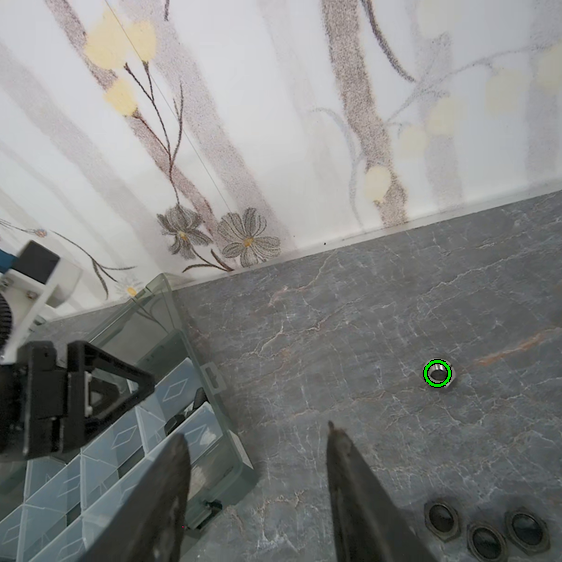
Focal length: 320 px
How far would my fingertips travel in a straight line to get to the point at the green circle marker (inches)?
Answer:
9.8 inches.
